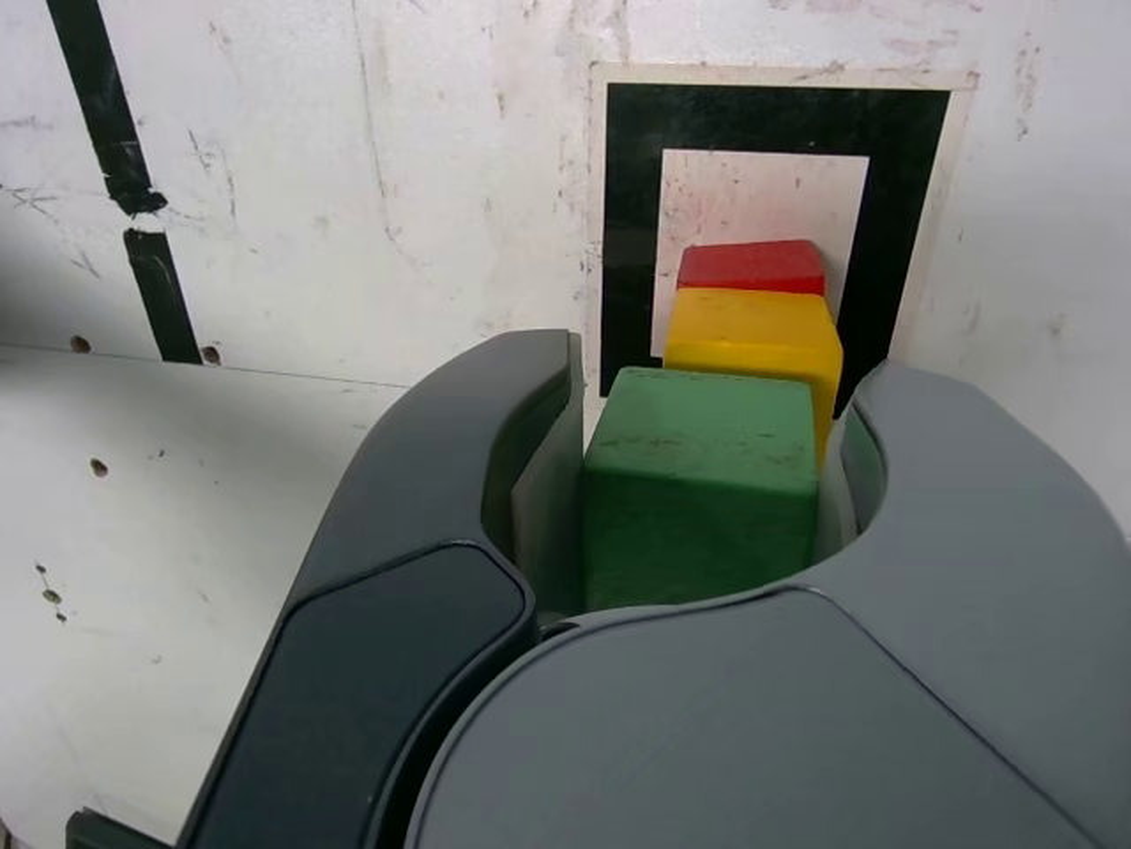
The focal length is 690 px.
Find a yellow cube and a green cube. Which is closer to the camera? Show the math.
Yellow cube: at (732, 331), depth ≈ 15.9 cm
Green cube: at (713, 504), depth ≈ 11.0 cm
Depths: 11.0 < 15.9
Closer to the camera: green cube
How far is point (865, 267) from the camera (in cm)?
21.7
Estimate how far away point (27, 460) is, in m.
0.341
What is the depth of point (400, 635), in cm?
6.8
